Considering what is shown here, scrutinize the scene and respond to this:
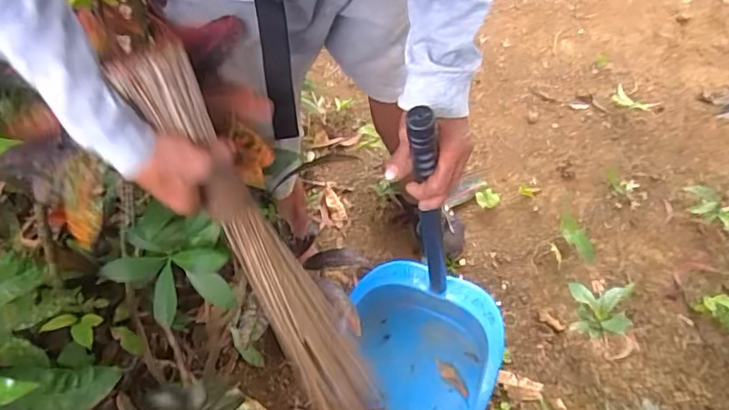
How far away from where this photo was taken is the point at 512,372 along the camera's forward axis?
3.402 feet

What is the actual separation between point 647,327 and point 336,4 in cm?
90.8

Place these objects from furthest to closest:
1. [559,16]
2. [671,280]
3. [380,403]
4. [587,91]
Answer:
1. [559,16]
2. [587,91]
3. [671,280]
4. [380,403]

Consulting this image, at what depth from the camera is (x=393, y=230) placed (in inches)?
47.84

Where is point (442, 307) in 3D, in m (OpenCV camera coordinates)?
(0.151, 0.203, 1.032)

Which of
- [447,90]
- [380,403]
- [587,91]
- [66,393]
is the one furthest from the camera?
[587,91]

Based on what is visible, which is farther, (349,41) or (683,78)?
(683,78)

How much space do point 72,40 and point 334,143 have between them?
0.930 meters

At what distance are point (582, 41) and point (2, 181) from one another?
5.179ft

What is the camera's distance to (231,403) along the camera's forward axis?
77.2 cm

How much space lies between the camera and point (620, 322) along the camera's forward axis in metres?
0.920

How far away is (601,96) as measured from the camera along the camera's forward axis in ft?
4.727

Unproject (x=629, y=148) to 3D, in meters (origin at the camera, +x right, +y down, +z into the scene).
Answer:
(0.658, -0.140, 1.359)

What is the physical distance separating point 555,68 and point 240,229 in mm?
1209

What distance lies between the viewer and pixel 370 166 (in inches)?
51.28

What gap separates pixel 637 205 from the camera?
4.115 ft

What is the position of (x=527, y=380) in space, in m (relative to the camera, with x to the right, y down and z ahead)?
(0.313, 0.339, 1.021)

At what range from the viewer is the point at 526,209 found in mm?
1256

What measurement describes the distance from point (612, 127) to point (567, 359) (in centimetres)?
66.2

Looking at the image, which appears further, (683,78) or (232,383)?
(683,78)

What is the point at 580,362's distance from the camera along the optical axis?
1.051m

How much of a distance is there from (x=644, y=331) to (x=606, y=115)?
22.62 inches
